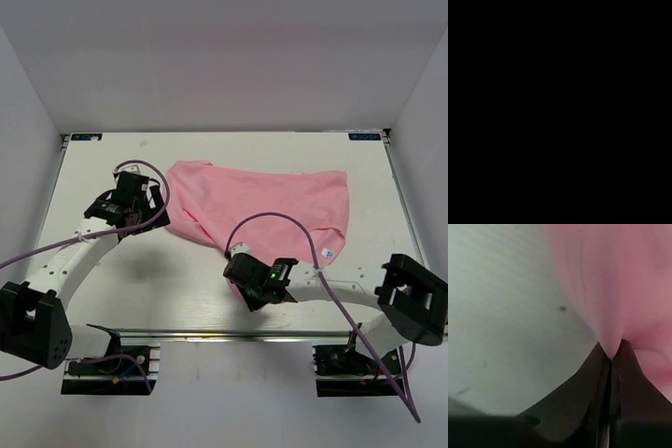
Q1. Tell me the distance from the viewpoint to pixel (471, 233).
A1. ~146 millimeters

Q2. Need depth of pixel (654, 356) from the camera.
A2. ~156 millimeters

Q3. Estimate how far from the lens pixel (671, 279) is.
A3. ~138 millimeters

